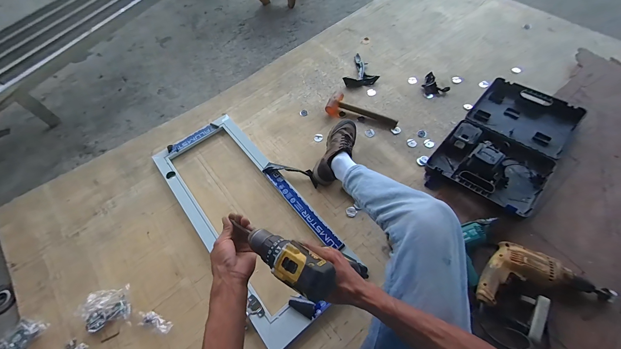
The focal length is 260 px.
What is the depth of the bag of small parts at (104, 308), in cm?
73.7
